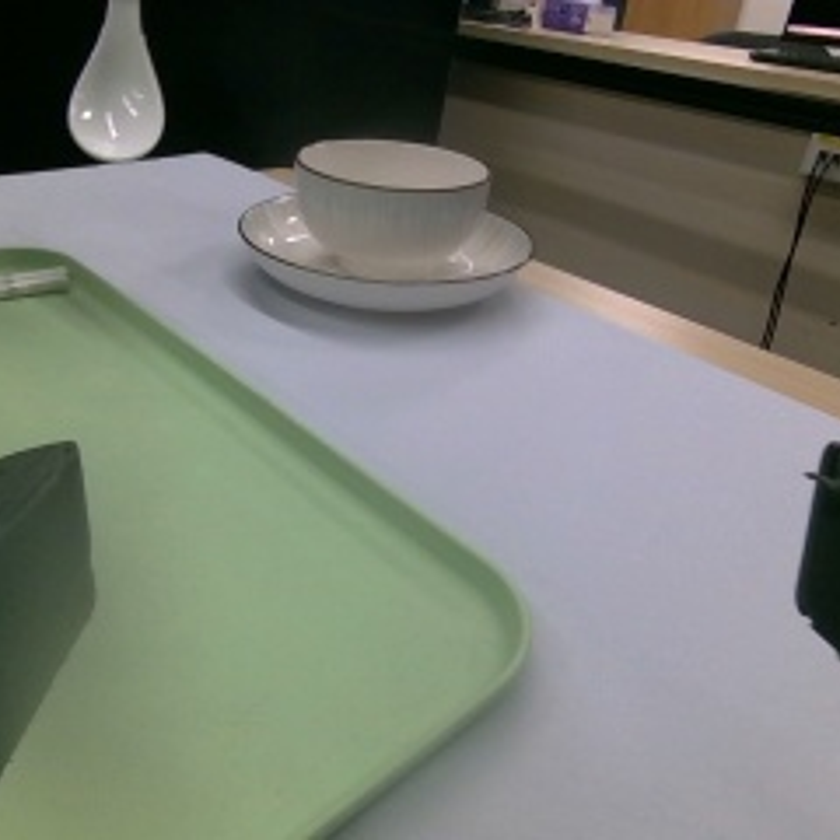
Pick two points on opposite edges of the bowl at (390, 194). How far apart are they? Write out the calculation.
Actual size ≈ 10.1 cm
Edge pixels: (302, 208), (484, 208)
Size in the image = 484 − 302 = 182 px
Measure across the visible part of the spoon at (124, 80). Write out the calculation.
Actual size ≈ 3.4 cm
Edge pixels: (82, 80), (155, 80)
Size in the image = 155 − 82 = 73 px
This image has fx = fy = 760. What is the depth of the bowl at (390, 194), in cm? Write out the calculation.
Distance from the camera = focal length × actual size ÷ size in the image = 760 × 10.1 ÷ 182 = 42.2 cm
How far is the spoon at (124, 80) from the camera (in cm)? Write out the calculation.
Distance from the camera = focal length × actual size ÷ size in the image = 760 × 3.4 ÷ 73 = 35.4 cm
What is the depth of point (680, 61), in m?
1.34
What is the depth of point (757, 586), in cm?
26.3
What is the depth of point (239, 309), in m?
0.42
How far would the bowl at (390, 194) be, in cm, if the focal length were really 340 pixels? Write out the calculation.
Distance from the camera = focal length × actual size ÷ size in the image = 340 × 10.1 ÷ 182 = 18.9 cm
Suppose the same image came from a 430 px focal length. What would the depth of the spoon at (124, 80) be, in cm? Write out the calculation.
Distance from the camera = focal length × actual size ÷ size in the image = 430 × 3.4 ÷ 73 = 20.0 cm
